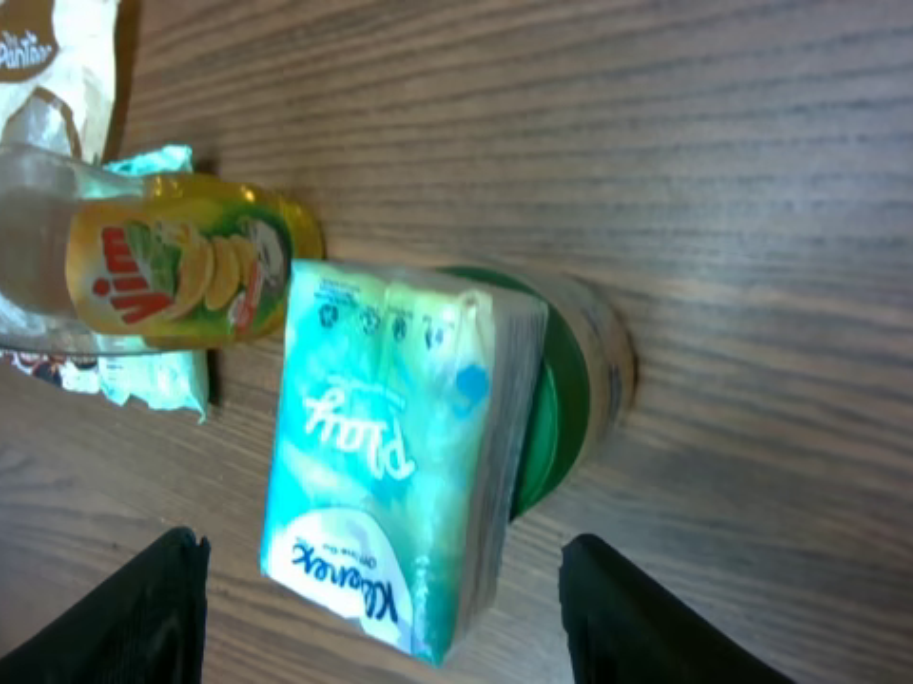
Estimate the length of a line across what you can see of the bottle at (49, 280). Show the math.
Physical size ≈ 5.5 cm
Edges: (39, 351), (68, 159)
Size in pixels = √((68 − 39)² + (351 − 159)²) = 194 px
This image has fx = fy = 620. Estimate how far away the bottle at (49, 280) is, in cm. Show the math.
Distance = focal length × physical size ÷ size in pixels = 620 × 5.5 ÷ 194 = 17.6 cm
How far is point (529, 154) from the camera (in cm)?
21.3
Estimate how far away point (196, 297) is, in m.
0.209
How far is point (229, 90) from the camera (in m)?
0.285
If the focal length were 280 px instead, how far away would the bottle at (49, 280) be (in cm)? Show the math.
Distance = focal length × physical size ÷ size in pixels = 280 × 5.5 ÷ 194 = 7.9 cm
